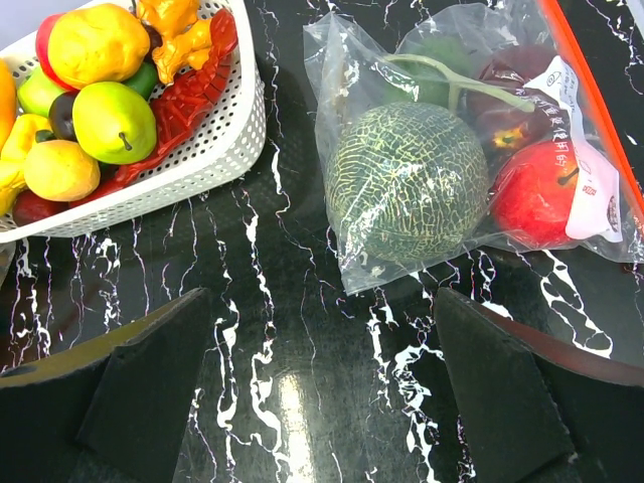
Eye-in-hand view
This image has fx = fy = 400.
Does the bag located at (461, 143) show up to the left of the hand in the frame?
nope
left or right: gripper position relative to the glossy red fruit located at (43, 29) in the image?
right
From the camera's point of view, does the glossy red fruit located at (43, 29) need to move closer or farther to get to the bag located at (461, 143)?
closer
